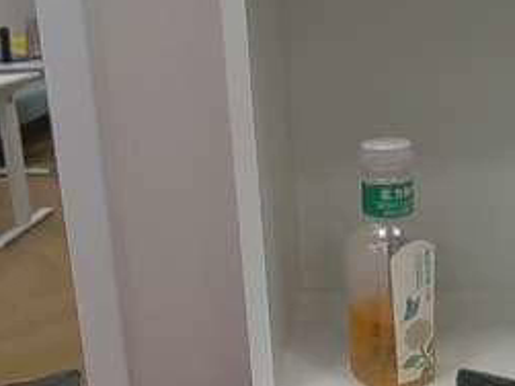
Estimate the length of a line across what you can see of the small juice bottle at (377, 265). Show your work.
Real span ≈ 6.6 cm
Edges: (347, 265), (433, 265)
Span in the image = 433 - 347 = 86 px
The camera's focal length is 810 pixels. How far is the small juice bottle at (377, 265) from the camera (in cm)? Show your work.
Distance = focal length * real span / span in the image = 810 * 6.6 / 86 = 62.2 cm
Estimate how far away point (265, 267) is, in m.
0.61
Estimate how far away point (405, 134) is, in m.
0.80
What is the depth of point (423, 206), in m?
0.82
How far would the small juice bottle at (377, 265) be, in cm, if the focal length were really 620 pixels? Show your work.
Distance = focal length * real span / span in the image = 620 * 6.6 / 86 = 47.6 cm
